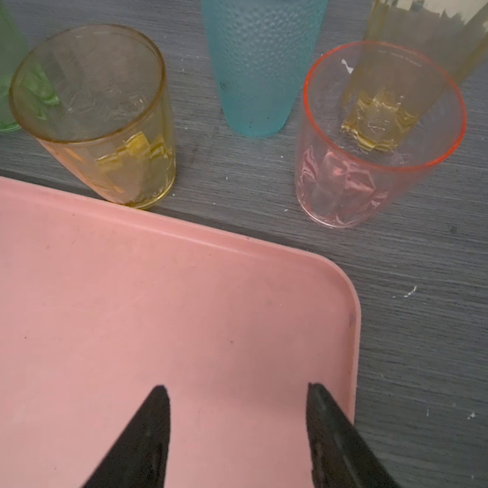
If the camera had to dodge the tall amber tumbler at column 448, row 12, which way should it dodge, left or right?
Left
Suppose two copies of the tall amber tumbler at column 448, row 12 slid sideways at the same speed in opposite directions. Which way, left or right, is the one that exits the photo first going?
Right
